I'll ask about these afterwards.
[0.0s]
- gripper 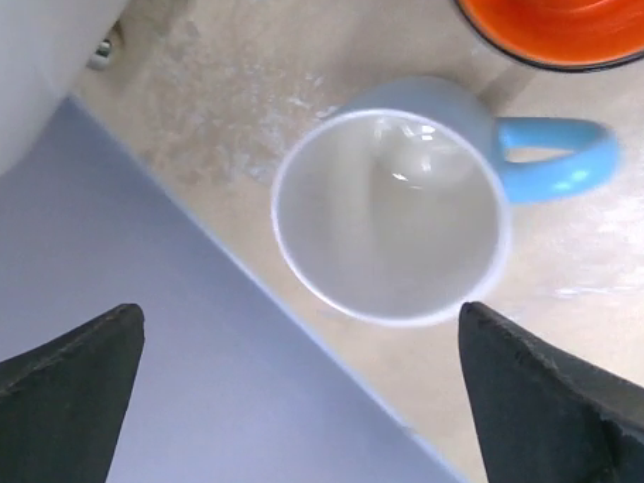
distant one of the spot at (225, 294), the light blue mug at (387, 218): the spot at (225, 294)
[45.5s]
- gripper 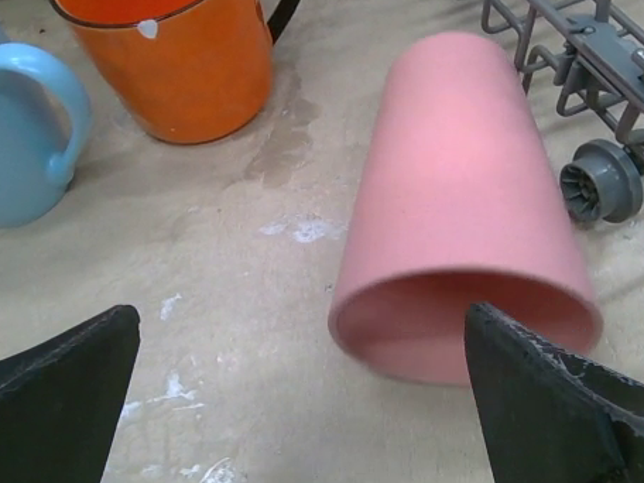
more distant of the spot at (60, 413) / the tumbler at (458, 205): the tumbler at (458, 205)
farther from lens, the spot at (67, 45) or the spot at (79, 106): the spot at (67, 45)
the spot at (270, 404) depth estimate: 23 centimetres
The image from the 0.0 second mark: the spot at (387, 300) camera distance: 21 centimetres
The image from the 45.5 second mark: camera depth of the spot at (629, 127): 19 centimetres
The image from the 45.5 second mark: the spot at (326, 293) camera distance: 25 centimetres
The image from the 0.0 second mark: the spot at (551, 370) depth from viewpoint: 9 centimetres
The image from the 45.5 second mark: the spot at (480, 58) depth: 23 centimetres
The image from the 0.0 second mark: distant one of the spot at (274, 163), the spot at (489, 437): the spot at (274, 163)
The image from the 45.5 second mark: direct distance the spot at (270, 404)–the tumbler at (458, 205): 12 centimetres
